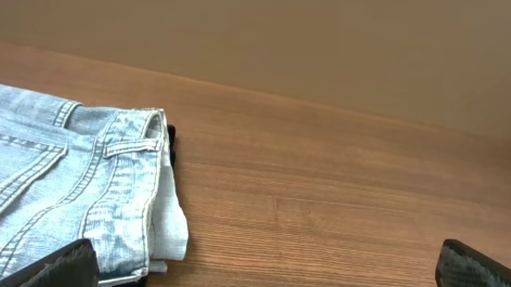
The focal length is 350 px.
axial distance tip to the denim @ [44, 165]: 18 centimetres
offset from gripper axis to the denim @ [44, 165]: 19 centimetres left / 8 centimetres down
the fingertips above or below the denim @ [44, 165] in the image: below
